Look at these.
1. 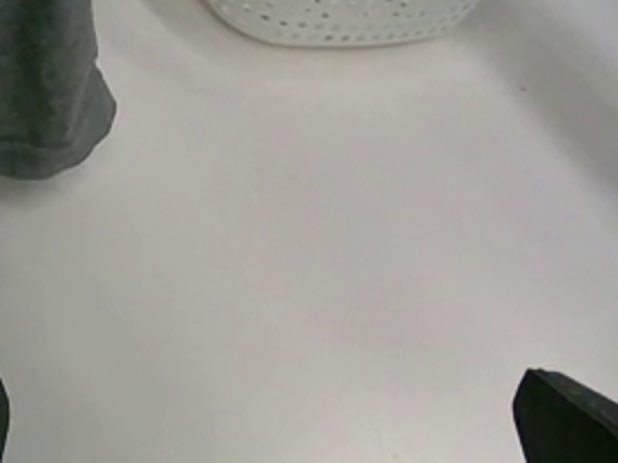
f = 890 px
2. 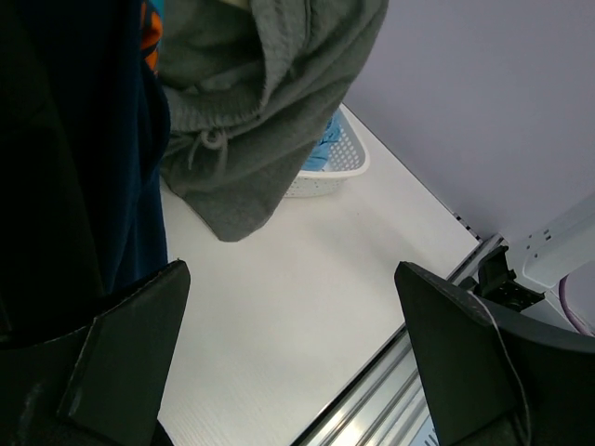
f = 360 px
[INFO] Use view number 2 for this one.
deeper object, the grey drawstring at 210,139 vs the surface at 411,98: The surface at 411,98
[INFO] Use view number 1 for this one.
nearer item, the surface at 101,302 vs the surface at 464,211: The surface at 101,302
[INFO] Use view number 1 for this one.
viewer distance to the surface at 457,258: 0.511 meters
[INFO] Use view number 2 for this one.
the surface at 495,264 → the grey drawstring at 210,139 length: 0.421 meters
